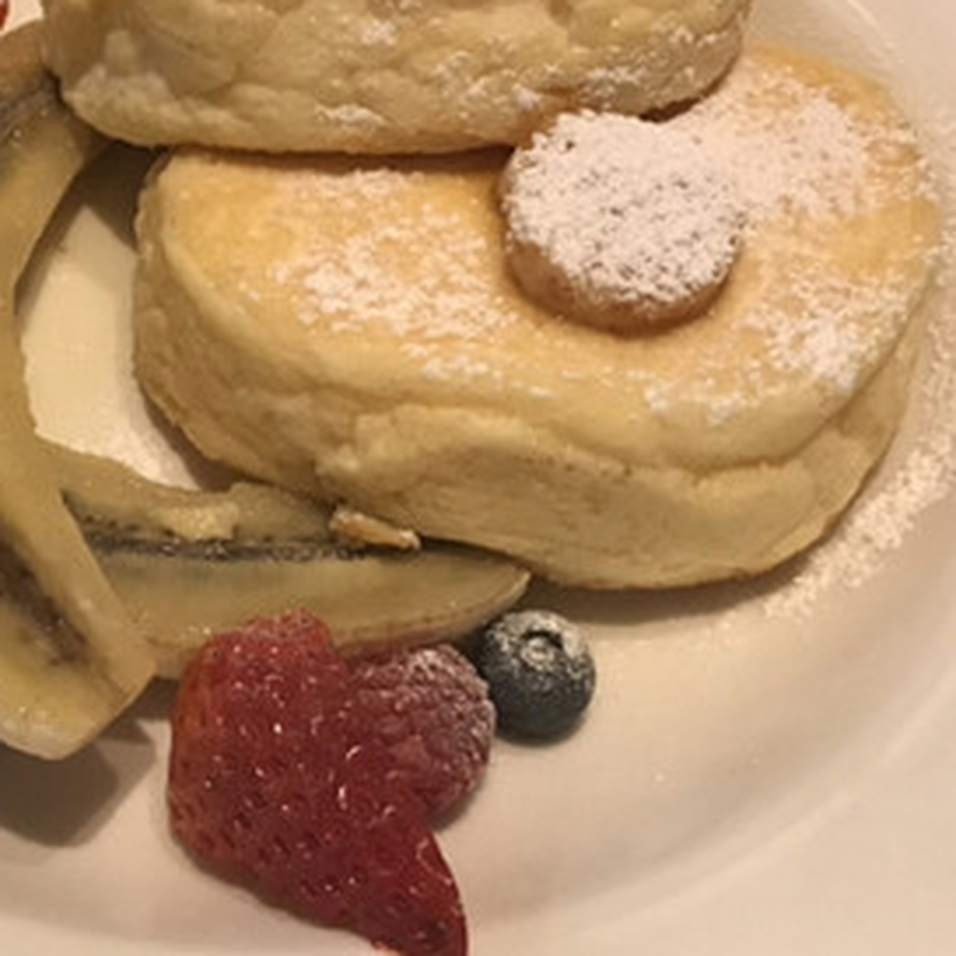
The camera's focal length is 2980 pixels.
Which one is less deep in the scene, the point at (838, 397) or the point at (782, 15)? Reply in plain English.
Answer:
Between the point at (838, 397) and the point at (782, 15), the one closer to the camera is the point at (838, 397).
how far away is the fluffy pancake seen at (541, 393) from the camera in this shot
Reply in plain English.
Answer:
The distance between the lens and the fluffy pancake seen at (541, 393) is 0.381 m.
Estimate the camera's range to the sliced banana seen at (138, 527). Reply in plain English.
Answer:
From the lens, the sliced banana seen at (138, 527) is about 0.393 m away.
Report the point-to-point distance between the fluffy pancake seen at (541, 393) and the sliced banana seen at (138, 527). Reply in plain English.
Answer:
Between the fluffy pancake seen at (541, 393) and the sliced banana seen at (138, 527), the distance is 0.056 m.
what is distance of the point at (562, 33) to the camera
Reply in plain English.
Answer:
From the viewpoint of this photo, the point at (562, 33) is 0.404 m away.
please estimate depth for the point at (898, 579)
Reply in plain English.
Answer:
The distance from the camera to the point at (898, 579) is 0.405 m.
